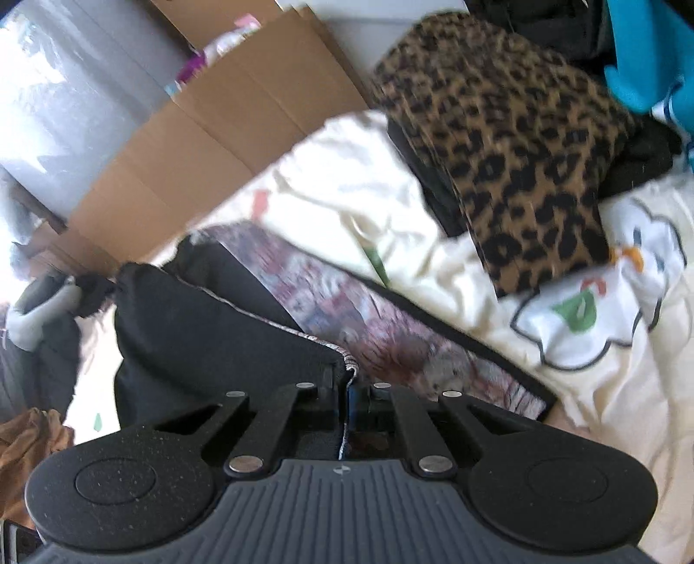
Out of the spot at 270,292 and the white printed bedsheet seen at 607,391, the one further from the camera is the spot at 270,292.
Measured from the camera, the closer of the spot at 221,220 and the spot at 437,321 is the spot at 437,321.
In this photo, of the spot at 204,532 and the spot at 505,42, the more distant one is the spot at 505,42.
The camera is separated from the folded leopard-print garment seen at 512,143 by 7.5 inches.
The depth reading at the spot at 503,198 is 7.9 inches.
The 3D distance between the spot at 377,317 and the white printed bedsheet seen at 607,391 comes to 6.5 inches.
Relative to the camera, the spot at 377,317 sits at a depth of 9.0 inches.
